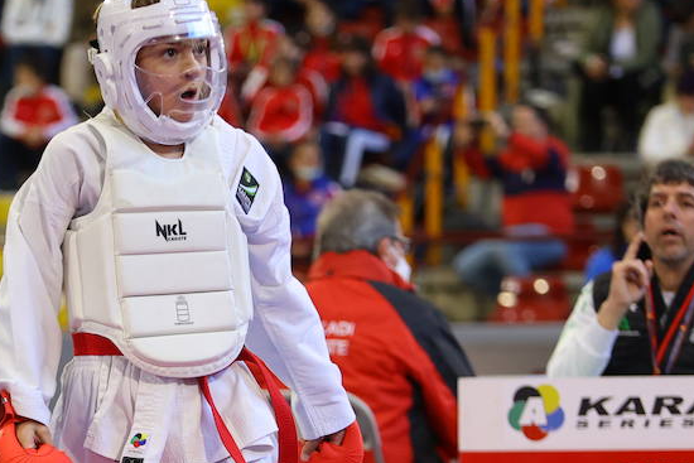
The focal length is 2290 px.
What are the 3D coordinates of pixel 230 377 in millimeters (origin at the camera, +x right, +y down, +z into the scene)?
(-245, 308, 4821)

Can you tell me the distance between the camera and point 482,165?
1557 centimetres

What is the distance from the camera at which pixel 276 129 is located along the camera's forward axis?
1576 cm

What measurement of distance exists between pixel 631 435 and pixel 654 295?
59 centimetres

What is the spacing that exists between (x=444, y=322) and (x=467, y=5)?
10.6m

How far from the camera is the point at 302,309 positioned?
4.96 meters

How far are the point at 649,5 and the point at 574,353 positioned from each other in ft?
33.6

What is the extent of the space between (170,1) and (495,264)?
9.27 m

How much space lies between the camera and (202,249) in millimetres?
4801

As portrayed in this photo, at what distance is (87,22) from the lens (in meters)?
18.4

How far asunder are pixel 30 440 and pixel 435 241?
9.51 m

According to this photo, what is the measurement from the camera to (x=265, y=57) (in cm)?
1672

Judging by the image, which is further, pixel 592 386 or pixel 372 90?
pixel 372 90

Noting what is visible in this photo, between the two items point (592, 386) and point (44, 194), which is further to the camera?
point (592, 386)

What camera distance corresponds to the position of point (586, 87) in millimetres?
16922

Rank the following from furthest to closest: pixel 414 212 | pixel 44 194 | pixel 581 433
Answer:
pixel 414 212
pixel 581 433
pixel 44 194

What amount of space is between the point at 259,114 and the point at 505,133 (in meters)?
1.69

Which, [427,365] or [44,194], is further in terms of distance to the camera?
[427,365]

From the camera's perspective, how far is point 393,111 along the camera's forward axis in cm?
1601

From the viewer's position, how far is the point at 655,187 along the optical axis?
7.12 meters

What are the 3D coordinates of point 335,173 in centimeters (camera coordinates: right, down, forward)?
(-8, -39, 1571)

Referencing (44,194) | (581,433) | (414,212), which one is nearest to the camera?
(44,194)

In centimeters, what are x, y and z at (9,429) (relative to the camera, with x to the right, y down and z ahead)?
(-68, 40, 460)
